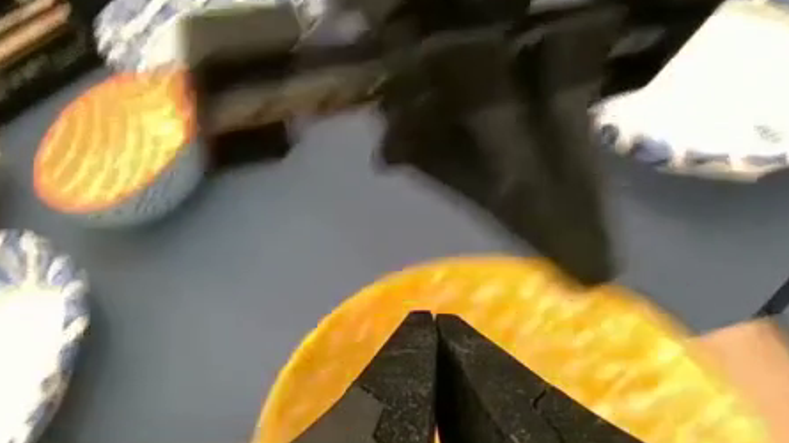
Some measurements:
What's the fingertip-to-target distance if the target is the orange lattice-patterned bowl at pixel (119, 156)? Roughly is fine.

From the fingertips, the distance to the orange lattice-patterned bowl at pixel (119, 156) comes to 35 cm.

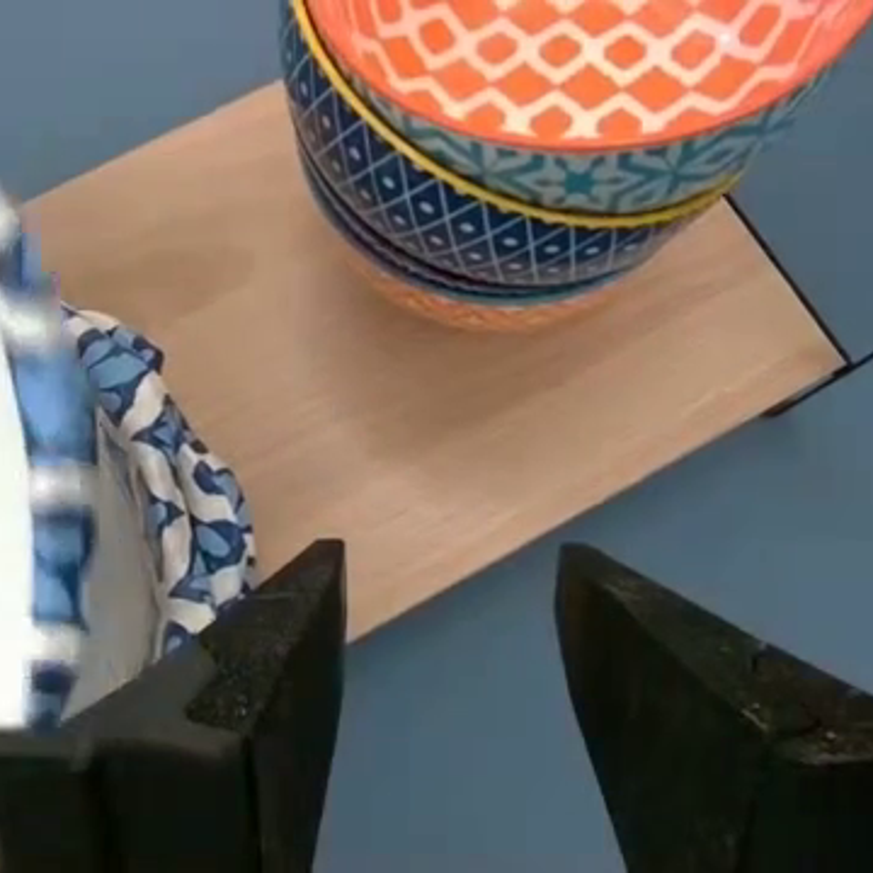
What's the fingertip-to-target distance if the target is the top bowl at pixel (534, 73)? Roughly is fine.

From the fingertips, the distance to the top bowl at pixel (534, 73) comes to 9 cm.

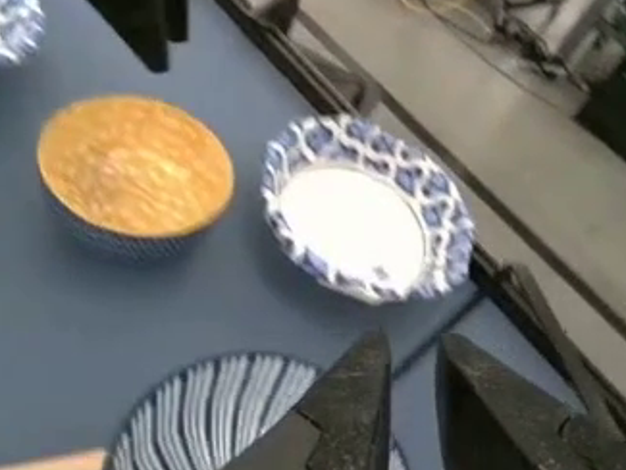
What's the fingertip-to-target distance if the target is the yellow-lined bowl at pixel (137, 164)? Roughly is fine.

From the fingertips, the distance to the yellow-lined bowl at pixel (137, 164) comes to 39 cm.

